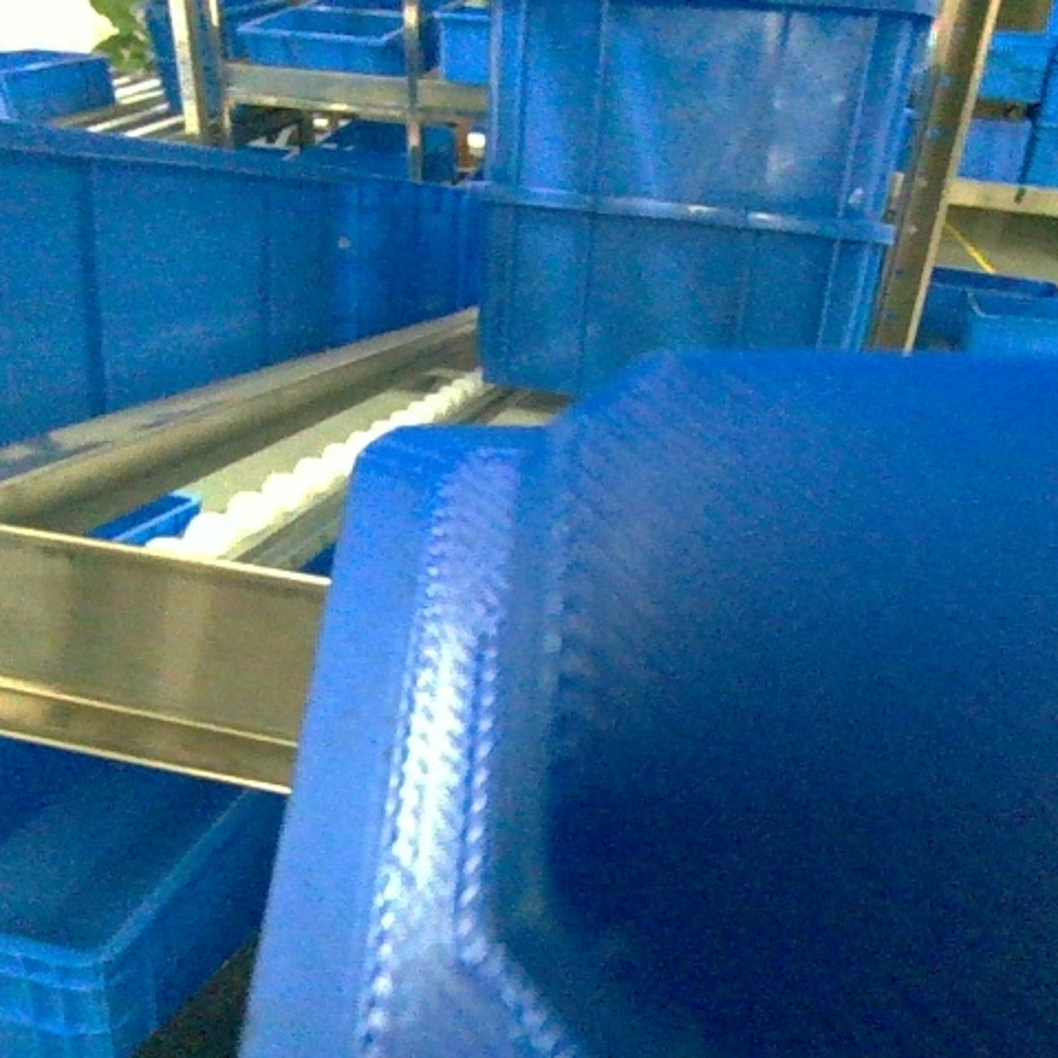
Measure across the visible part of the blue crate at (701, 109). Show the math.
Physical span ≈ 32.7 cm
Endpoints: (494, 109), (904, 109)
Span in pixels = 904 - 494 = 410 px
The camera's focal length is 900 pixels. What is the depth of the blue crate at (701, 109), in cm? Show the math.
Depth = focal length * physical span / span in pixels = 900 * 32.7 / 410 = 71.8 cm
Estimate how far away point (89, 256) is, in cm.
49.4
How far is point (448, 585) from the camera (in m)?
0.073
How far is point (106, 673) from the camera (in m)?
0.367
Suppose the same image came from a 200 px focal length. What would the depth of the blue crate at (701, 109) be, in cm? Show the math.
Depth = focal length * physical span / span in pixels = 200 * 32.7 / 410 = 16.0 cm
